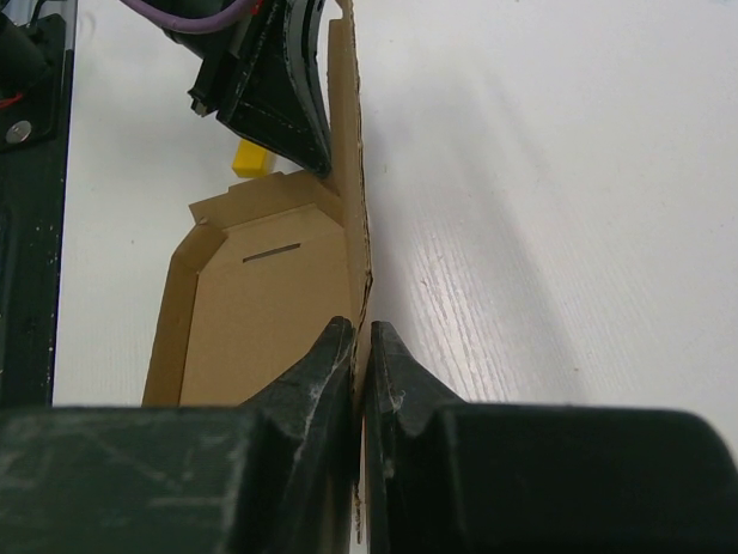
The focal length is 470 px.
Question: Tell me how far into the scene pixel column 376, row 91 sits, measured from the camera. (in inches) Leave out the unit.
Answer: 16.8

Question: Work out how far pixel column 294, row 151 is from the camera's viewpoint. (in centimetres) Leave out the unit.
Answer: 33.6

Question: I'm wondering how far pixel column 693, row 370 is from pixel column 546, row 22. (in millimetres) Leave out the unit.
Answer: 321

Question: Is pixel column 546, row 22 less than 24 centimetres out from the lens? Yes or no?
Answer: No.

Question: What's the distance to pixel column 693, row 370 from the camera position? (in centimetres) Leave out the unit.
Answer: 28.7

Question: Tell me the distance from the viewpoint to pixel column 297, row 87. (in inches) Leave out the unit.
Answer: 12.0

